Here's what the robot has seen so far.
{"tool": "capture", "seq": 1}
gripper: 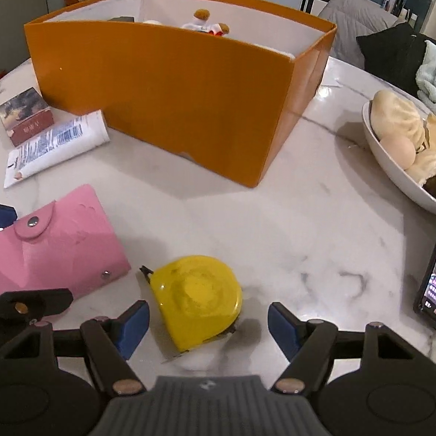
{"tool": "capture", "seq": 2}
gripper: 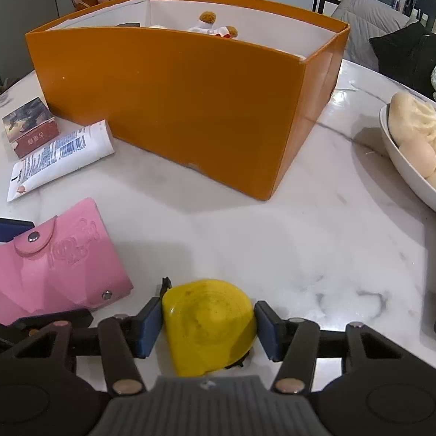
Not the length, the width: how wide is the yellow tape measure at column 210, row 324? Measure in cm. 4.4 cm
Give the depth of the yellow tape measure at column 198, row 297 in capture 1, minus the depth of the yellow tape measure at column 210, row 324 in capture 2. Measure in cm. 2.2 cm
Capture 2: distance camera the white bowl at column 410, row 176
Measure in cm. 19.3 cm
